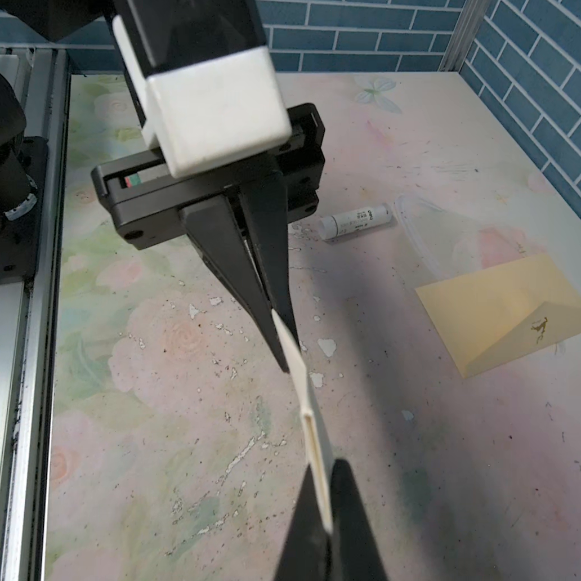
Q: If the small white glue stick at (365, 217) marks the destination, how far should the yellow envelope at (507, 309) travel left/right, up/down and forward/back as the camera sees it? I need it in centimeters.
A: 17.4 left, 10.7 up, 1.1 forward
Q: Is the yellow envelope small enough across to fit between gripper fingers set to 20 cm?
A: yes
